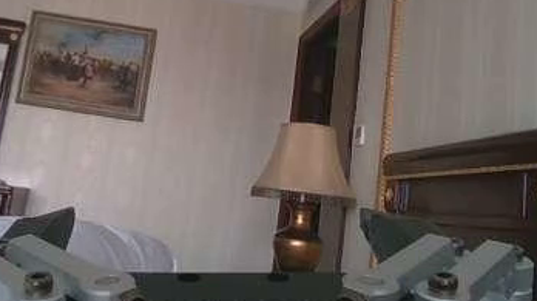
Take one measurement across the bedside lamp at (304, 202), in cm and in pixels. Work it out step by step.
Physical size ≈ 52.7 cm
Edges: (282, 126), (320, 255)
Apparent size = √((320 - 282)² + (255 - 126)²) = 134 px
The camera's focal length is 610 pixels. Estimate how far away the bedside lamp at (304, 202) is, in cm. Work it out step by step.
Distance = focal length × physical size / apparent size = 610 × 52.7 / 134 = 239.9 cm
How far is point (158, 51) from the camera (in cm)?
377.8
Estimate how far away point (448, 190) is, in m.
1.644
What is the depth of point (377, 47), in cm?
249.1
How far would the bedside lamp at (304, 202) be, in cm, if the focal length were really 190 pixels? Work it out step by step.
Distance = focal length × physical size / apparent size = 190 × 52.7 / 134 = 74.7 cm
